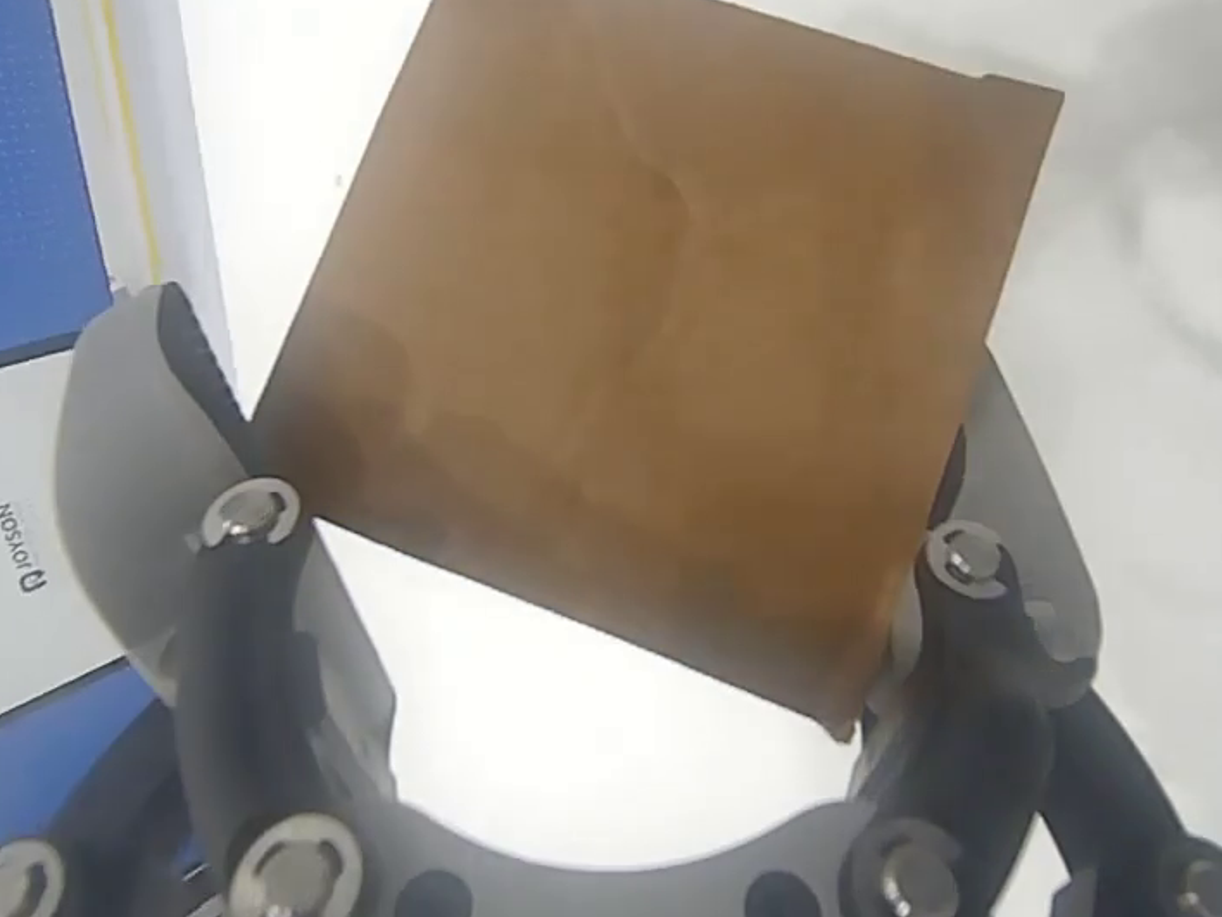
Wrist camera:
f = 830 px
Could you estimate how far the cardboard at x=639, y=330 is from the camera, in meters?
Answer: 0.103 m
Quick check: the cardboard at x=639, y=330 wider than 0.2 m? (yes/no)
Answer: no
